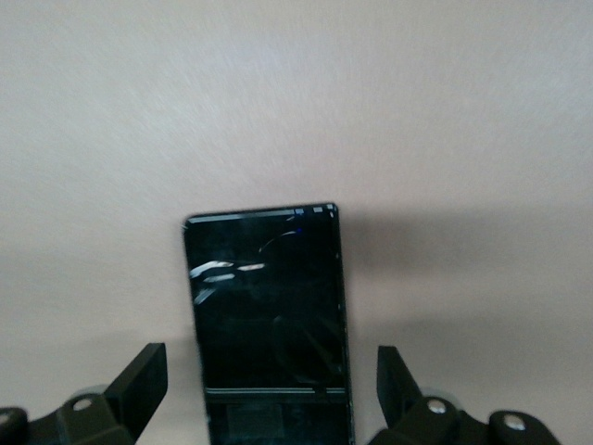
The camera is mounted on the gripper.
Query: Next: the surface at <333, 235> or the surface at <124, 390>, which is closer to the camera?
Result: The surface at <124, 390> sits closer.
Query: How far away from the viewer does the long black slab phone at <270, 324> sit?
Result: The long black slab phone at <270, 324> sits about 17.1 centimeters away.
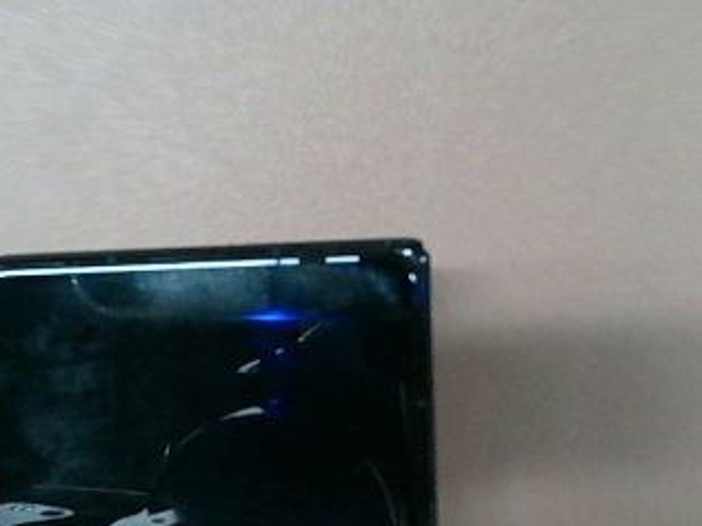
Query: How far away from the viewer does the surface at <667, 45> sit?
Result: The surface at <667, 45> sits about 18.2 centimeters away.
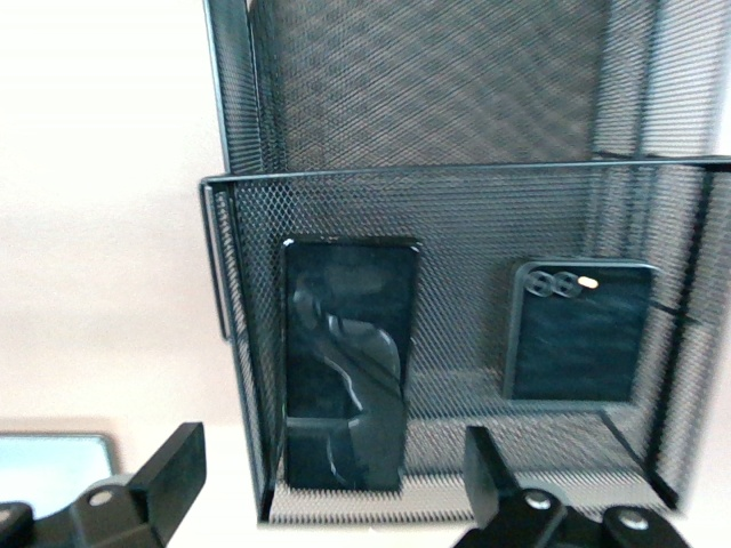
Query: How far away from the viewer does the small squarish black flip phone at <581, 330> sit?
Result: The small squarish black flip phone at <581, 330> sits about 22.9 centimeters away.
